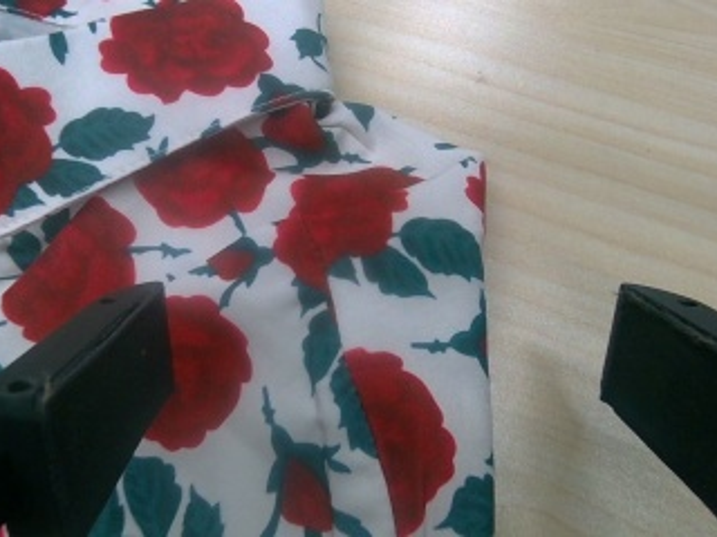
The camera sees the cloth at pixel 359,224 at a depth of 11 cm.
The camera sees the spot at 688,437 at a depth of 7 cm.
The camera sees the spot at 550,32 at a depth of 16 cm.
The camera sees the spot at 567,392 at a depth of 11 cm.
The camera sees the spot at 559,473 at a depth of 10 cm.
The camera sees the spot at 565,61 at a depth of 15 cm.
